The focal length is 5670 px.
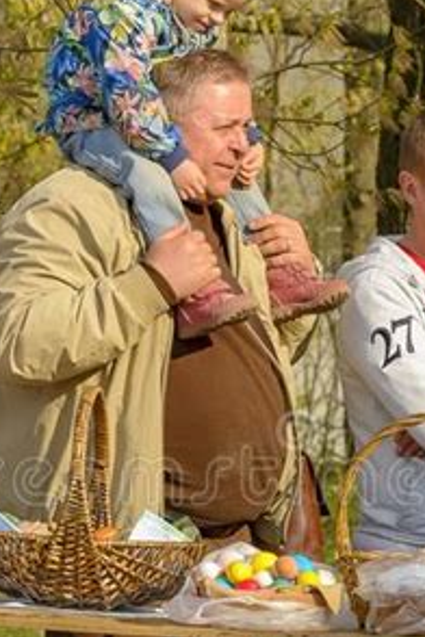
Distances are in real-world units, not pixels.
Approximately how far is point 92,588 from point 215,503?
0.85 metres

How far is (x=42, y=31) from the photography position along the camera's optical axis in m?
22.4

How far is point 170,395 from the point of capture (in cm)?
1135

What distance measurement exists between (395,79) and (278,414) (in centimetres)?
1080

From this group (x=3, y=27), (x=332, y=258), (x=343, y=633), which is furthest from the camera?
(x=332, y=258)

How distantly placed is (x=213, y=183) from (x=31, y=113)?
11.1 meters

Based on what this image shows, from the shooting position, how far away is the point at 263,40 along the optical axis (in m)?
24.5

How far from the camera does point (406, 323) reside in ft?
37.6

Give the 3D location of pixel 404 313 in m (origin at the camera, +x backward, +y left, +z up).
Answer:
(-11.48, -0.39, 0.01)

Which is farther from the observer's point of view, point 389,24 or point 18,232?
point 389,24

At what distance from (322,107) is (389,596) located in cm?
1508

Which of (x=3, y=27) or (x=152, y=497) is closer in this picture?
(x=152, y=497)

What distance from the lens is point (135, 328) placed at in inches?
428

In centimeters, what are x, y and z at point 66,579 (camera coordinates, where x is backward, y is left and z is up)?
(-1055, 27, -49)

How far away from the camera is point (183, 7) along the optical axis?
11.9m

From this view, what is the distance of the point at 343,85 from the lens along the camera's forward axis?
24810 mm

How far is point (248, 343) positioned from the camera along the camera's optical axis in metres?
11.5

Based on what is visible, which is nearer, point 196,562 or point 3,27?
point 196,562

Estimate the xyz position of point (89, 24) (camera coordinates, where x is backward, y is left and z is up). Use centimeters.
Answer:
(-1167, 25, 60)

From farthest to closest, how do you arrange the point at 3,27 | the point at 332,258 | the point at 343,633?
1. the point at 332,258
2. the point at 3,27
3. the point at 343,633

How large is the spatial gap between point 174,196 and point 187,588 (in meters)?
0.93

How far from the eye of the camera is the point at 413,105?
869 inches

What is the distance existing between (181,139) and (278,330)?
89 cm
